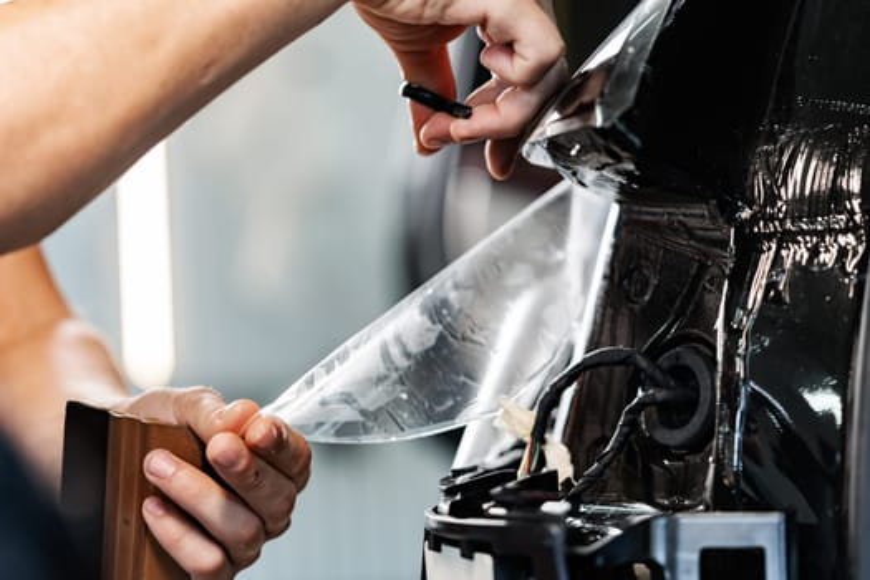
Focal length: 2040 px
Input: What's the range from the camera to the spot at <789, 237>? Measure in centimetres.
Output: 86.7 centimetres
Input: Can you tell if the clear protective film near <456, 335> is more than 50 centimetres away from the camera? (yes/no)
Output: Yes
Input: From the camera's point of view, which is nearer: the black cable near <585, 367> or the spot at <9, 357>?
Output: The black cable near <585, 367>
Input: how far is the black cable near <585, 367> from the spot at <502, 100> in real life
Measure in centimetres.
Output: 15.0 centimetres
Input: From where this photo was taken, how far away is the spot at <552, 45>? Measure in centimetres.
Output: 93.3 centimetres
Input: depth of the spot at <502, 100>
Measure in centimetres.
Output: 96.1 centimetres
